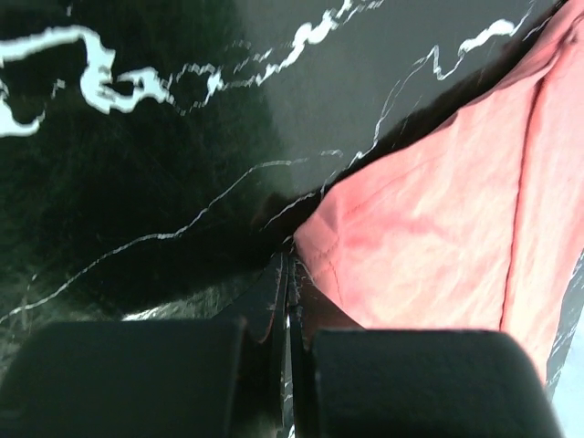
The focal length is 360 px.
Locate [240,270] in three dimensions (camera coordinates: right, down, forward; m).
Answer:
(-0.021, 0.020, 0.144)

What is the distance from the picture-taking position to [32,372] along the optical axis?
0.103 ft

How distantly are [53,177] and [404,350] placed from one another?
0.331ft

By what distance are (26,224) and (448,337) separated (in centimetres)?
10.8

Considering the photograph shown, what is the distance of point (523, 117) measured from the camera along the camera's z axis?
0.749ft

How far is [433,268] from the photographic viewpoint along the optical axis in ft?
0.75

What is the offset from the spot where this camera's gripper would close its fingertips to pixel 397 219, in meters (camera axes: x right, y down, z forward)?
(0.056, -0.021, 0.036)

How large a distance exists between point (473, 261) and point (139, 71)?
25.0 cm

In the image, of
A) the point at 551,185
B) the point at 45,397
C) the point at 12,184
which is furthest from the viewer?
the point at 551,185

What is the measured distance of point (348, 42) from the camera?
13.6 centimetres

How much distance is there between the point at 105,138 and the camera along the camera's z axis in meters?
0.10

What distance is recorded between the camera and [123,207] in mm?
109

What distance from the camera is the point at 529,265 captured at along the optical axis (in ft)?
1.08

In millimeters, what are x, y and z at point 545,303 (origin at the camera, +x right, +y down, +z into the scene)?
(294, 95, 411)

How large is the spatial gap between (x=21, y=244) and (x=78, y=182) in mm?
22

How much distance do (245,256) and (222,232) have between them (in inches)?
0.63

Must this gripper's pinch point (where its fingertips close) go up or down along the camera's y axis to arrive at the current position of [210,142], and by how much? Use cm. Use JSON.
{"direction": "up", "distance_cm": 4.6}

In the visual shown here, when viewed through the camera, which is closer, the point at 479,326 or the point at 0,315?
the point at 0,315

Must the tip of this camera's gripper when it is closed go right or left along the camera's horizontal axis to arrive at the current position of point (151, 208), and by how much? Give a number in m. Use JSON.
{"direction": "left", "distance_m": 0.044}

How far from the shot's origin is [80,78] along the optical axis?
9.1 cm

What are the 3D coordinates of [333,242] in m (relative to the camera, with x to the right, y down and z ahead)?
(0.018, 0.009, 0.161)

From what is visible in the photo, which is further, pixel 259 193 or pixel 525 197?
pixel 525 197

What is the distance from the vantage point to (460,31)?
0.561 feet

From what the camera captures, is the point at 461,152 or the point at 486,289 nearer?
the point at 461,152

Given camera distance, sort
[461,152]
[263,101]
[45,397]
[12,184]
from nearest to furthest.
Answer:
[45,397]
[12,184]
[263,101]
[461,152]

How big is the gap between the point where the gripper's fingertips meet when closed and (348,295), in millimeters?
51

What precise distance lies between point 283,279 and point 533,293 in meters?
0.37
